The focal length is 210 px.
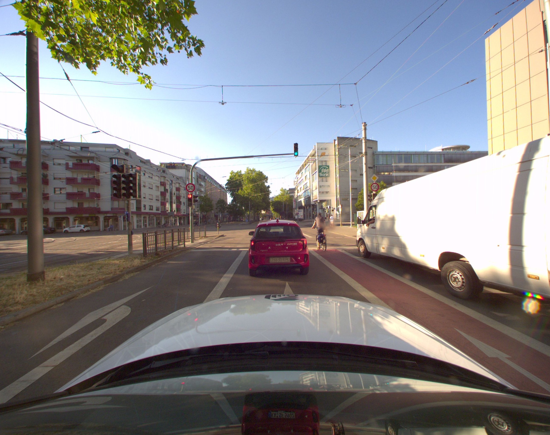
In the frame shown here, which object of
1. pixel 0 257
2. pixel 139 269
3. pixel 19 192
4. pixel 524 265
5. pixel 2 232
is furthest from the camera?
pixel 19 192

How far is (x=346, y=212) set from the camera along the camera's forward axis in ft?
204

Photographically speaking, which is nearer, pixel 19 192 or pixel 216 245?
pixel 216 245

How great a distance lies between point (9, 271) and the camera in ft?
23.5

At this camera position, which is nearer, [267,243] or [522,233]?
[522,233]

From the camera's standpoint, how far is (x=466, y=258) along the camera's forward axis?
3705 mm

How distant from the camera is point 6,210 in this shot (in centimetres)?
3780

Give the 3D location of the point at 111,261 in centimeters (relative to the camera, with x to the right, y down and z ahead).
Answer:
(-571, 153, 701)

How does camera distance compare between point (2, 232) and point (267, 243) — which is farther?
point (2, 232)

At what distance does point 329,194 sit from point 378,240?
61819 millimetres

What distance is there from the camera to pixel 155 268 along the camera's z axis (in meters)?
6.58

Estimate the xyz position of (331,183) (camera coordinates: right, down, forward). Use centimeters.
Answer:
(1716, -1056, 6689)

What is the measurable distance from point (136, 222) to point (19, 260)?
4306cm

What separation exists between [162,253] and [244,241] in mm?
5834

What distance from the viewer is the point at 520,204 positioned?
2933mm

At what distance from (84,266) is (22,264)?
15.2 feet

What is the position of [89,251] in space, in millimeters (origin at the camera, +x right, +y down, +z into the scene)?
(-10693, 1944, 11598)

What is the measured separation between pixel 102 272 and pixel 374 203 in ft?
27.4

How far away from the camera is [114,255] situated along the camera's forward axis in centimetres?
920

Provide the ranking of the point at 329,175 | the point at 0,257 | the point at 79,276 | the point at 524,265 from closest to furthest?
1. the point at 524,265
2. the point at 79,276
3. the point at 0,257
4. the point at 329,175

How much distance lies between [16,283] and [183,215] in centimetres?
7302

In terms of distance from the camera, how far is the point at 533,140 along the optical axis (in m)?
2.92

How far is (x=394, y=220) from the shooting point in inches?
229
